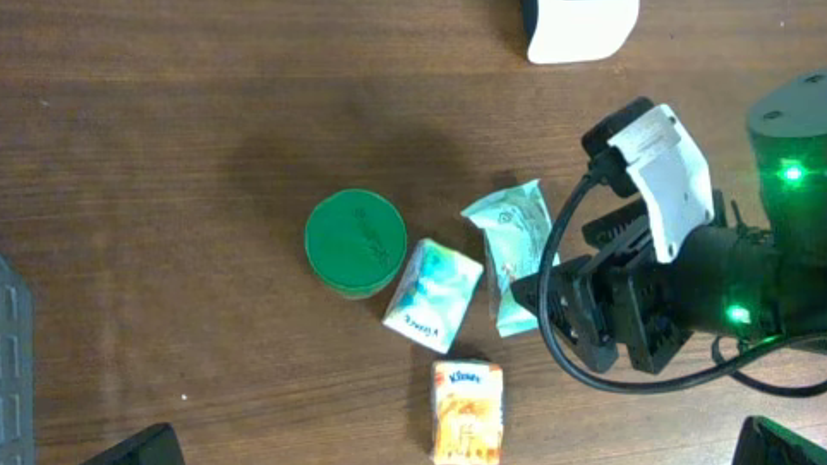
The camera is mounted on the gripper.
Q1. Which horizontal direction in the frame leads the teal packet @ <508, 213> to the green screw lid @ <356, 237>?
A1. left

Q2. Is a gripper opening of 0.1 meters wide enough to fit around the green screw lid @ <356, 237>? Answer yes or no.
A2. yes

